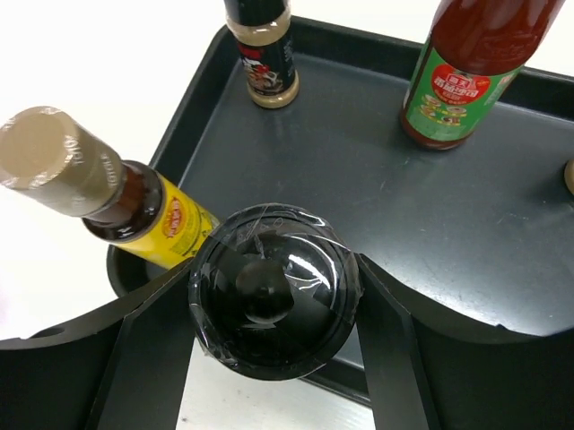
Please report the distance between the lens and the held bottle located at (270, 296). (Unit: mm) Approx. 108 millimeters.
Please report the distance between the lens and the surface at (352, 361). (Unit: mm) Approx. 218 millimeters.
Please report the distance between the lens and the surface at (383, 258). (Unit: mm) Approx. 234 millimeters.
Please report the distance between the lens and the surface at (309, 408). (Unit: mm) Approx. 213 millimeters.
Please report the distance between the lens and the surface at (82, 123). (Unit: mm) Approx. 289 millimeters.
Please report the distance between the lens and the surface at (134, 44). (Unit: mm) Approx. 307 millimeters.
